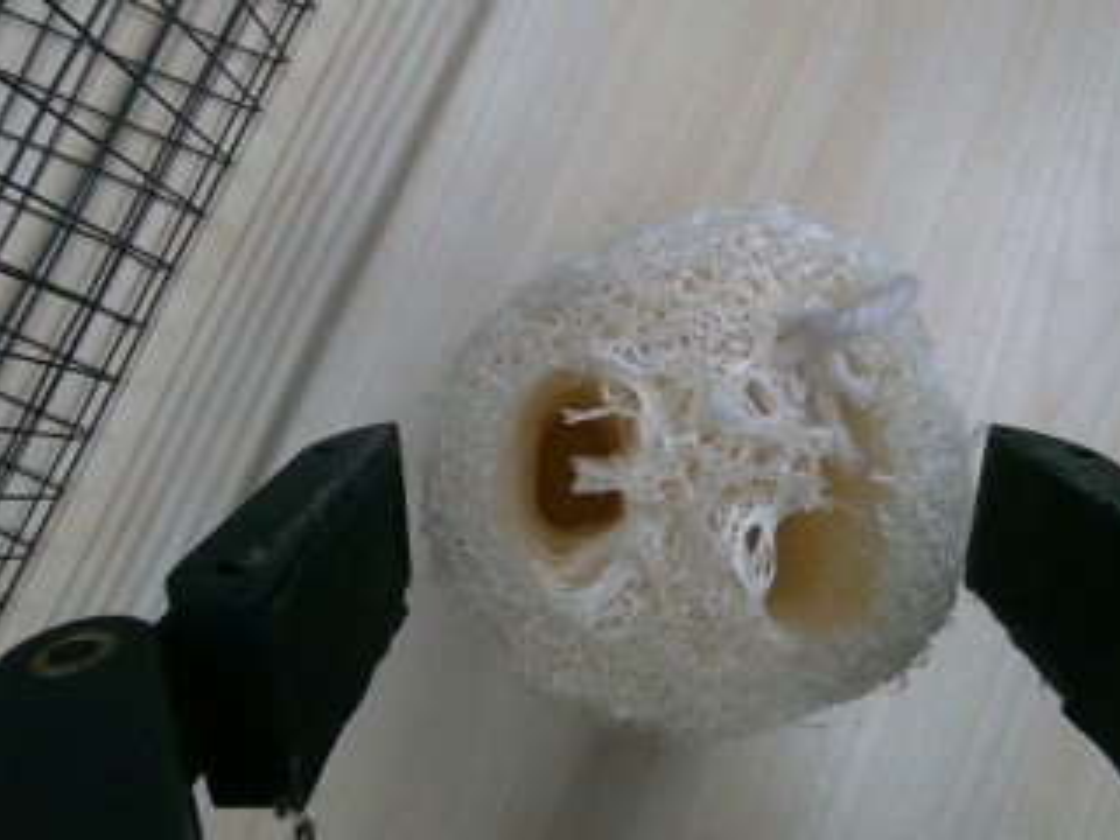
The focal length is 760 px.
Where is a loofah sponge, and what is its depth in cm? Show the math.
Pixel: (687, 474)
Opposite edges: (436, 573), (948, 394)
Size in the image = sqrt((948 - 436)^2 + (573 - 394)^2) = 542 px
Real size ≈ 6.0 cm
Distance from the camera = focal length * real size / size in the image = 760 * 6.0 / 542 = 8.4 cm
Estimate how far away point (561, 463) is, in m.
0.090
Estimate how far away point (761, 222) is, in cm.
8.3
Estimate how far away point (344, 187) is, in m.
0.167
